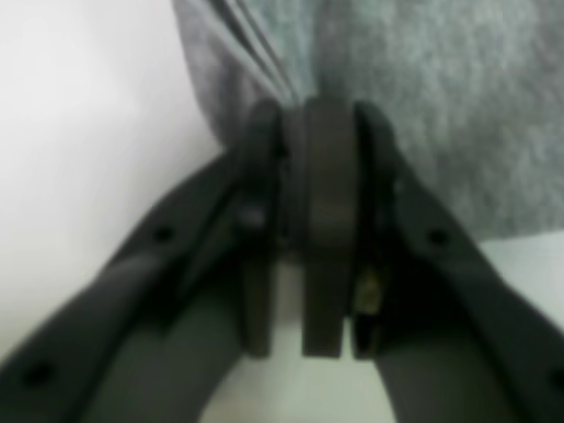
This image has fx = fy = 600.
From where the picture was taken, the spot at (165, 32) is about 12 cm away.
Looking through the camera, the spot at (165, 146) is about 12 cm away.
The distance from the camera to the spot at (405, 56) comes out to 12 cm.
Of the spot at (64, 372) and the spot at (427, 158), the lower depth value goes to the spot at (64, 372).
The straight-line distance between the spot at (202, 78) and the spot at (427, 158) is 5 cm.
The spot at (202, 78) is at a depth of 12 cm.
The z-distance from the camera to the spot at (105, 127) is 12 cm.
